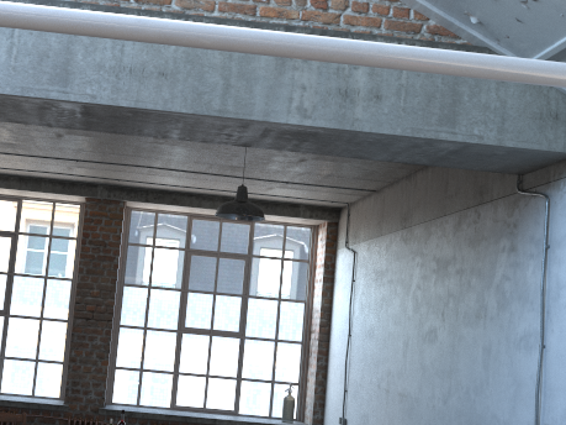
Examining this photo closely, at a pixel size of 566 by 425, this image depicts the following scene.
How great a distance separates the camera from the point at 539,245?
8109 millimetres

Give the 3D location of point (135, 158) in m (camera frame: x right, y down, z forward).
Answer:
(-1.71, -0.62, 12.53)

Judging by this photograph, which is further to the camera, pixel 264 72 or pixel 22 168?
pixel 22 168

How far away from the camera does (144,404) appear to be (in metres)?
15.9

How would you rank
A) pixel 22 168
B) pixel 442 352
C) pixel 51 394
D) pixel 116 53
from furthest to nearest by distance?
pixel 51 394
pixel 22 168
pixel 442 352
pixel 116 53

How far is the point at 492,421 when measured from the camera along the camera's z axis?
345 inches

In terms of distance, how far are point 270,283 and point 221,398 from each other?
5.98ft

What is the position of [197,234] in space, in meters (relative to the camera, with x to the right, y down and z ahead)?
(-1.27, 0.32, 16.21)

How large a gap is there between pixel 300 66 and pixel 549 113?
171 centimetres

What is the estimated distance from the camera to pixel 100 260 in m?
15.2

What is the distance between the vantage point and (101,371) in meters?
15.1

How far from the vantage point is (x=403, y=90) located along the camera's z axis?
24.2 ft

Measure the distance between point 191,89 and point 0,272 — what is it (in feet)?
30.9

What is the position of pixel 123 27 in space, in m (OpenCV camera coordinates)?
(-0.57, -0.67, 3.90)

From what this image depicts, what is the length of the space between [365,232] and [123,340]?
13.9ft

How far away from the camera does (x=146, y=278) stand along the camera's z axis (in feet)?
52.6

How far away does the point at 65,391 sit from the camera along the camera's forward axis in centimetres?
1495

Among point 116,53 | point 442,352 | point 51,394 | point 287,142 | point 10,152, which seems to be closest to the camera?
point 116,53

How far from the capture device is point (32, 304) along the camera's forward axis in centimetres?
1576

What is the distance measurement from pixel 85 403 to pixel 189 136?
7.92m

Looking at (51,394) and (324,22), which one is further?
(51,394)

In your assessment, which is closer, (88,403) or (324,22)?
(324,22)

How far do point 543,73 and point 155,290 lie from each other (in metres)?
12.4
